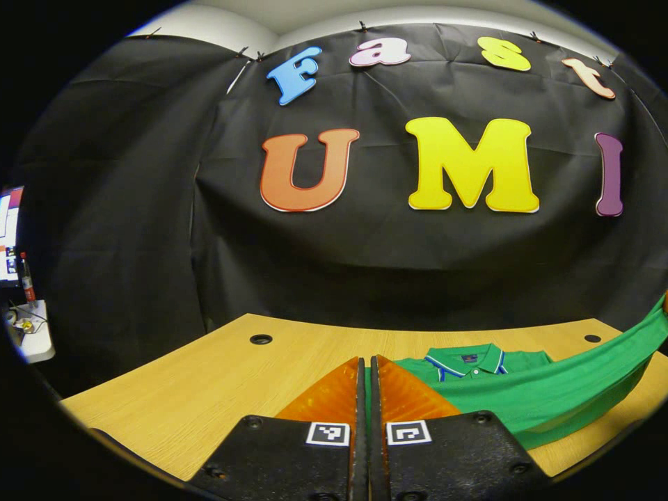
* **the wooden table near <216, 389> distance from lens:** 26.8 centimetres
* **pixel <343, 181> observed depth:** 57.7 centimetres
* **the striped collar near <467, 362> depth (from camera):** 31.1 centimetres
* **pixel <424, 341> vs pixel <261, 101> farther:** Pixel <261, 101>
